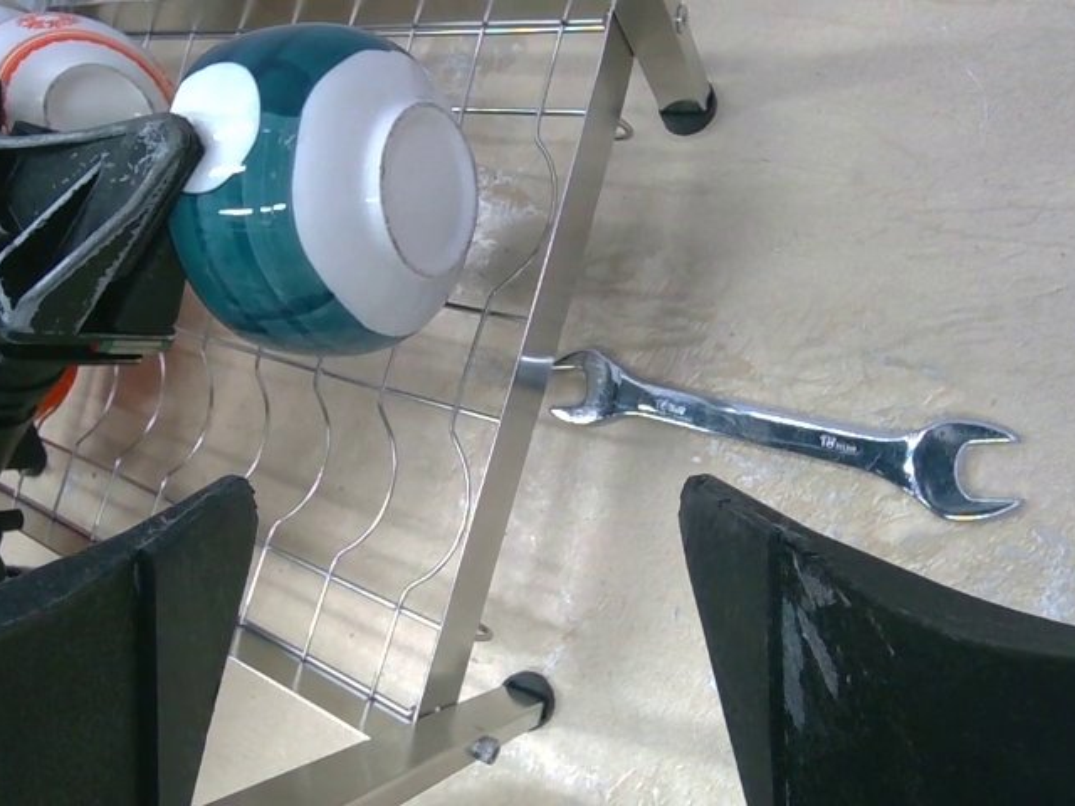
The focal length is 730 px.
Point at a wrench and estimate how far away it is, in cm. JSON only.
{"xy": [914, 460], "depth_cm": 25.2}
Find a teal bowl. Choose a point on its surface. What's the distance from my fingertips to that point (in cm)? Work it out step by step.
Where the fingertips would meet: pixel (467, 490), depth ≈ 15.0 cm
Teal bowl: pixel (326, 209), depth ≈ 21.0 cm
Forward = object depth - fingertip depth = 21.0 - 15.0 = 6.0 cm
Right of the fingertips ≈ -4.1 cm
Down from the fingertips ≈ -7.5 cm
Straight-line distance = √(forward² + right² + down²) = √(6.0² + (-4.1)² + (-7.5)²) = 10.4 cm
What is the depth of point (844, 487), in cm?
26.5
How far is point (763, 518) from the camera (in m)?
0.114
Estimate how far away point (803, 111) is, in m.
0.290
